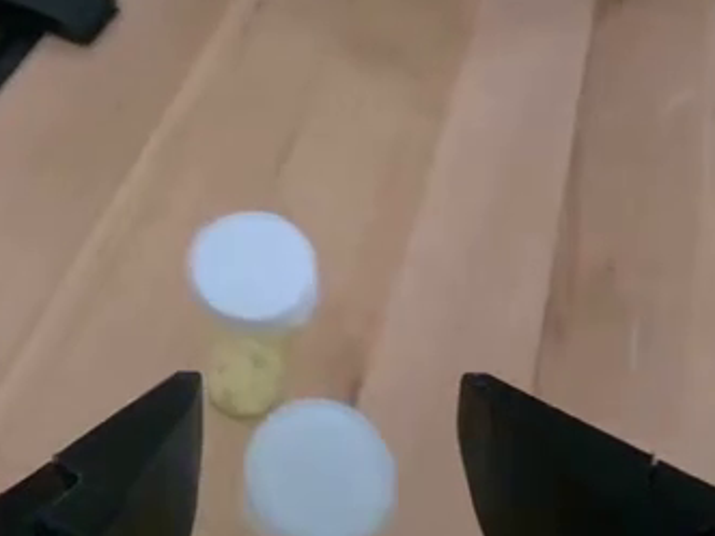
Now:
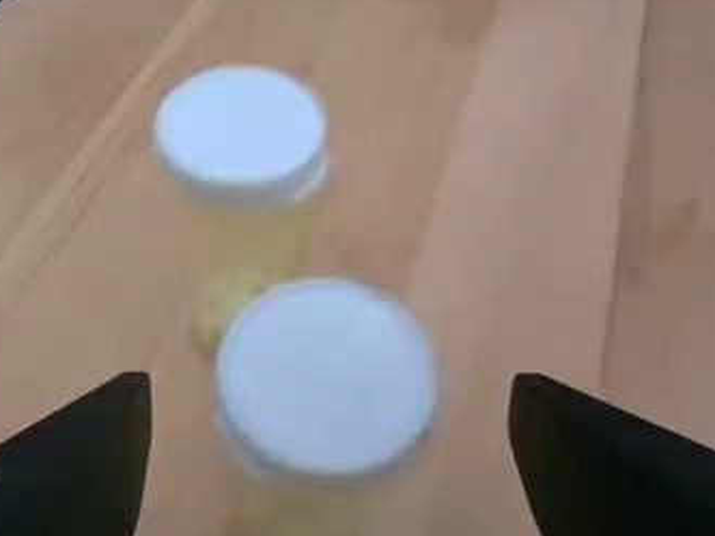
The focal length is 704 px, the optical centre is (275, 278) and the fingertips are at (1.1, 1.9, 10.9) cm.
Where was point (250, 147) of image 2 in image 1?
[260, 287]
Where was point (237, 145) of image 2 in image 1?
[251, 284]
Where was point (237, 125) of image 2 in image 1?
[251, 266]
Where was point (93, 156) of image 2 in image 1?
[111, 225]
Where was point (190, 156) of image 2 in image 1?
[216, 293]
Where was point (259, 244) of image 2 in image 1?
[262, 346]
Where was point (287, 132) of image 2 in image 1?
[288, 274]
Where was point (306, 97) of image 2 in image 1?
[298, 236]
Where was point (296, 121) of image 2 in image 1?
[290, 263]
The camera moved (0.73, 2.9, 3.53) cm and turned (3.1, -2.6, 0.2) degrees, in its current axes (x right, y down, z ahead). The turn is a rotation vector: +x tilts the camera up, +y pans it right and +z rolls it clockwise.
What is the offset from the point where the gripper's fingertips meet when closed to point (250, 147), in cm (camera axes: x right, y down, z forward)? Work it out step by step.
Same point in image 1: (260, 287)
Lens distortion: small
With the camera's turn undone = (260, 287) rotated by (-3.1, 2.6, -0.2) degrees = (292, 325)
Disparity in y = 325 − 147 = 178 px
Pixels from centre = 325 − 278 = 47 px
Depth = (focal length × move down − pixels from centre × move ahead) ÷ disparity = (704 × 2.9 − 47 × 3.53) ÷ 178 = (2041.6 − 165.91) ÷ 178 = 1875.69 ÷ 178 = 10.5 cm
Right of the camera = (x − centre x) × depth ÷ focal length = (250 − 275) × 10.5 ÷ 704 = -0.4 cm
Down from the camera = (y − centre y) × depth ÷ focal length = (147 − 278) × 10.5 ÷ 704 = -2.0 cm
Offset = (right, down, depth) − fingertips = (-0.4, -2.0, 10.5) − (1.1, 1.9, 10.9) = (-1.5, -3.9, -0.4) cm
Between the fingers? no
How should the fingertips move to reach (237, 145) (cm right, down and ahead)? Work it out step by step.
Same point in image 1: (251, 284)
Lens distortion: small
With the camera's turn undone = (251, 284) rotated by (-3.1, 2.6, -0.2) degrees = (283, 322)
Disparity in y = 322 − 145 = 177 px
Pixels from centre = 322 − 278 = 44 px
Depth = (focal length × move down − pixels from centre × move ahead) ÷ disparity = (704 × 2.9 − 44 × 3.53) ÷ 177 = (2041.6 − 155.32) ÷ 177 = 1886.28 ÷ 177 = 10.7 cm
Right of the camera = (x − centre x) × depth ÷ focal length = (237 − 275) × 10.7 ÷ 704 = -0.6 cm
Down from the camera = (y − centre y) × depth ÷ focal length = (145 − 278) × 10.7 ÷ 704 = -2.0 cm
Offset = (right, down, depth) − fingertips = (-0.6, -2.0, 10.7) − (1.1, 1.9, 10.9) = (-1.7, -3.9, -0.2) cm
Between the fingers? no
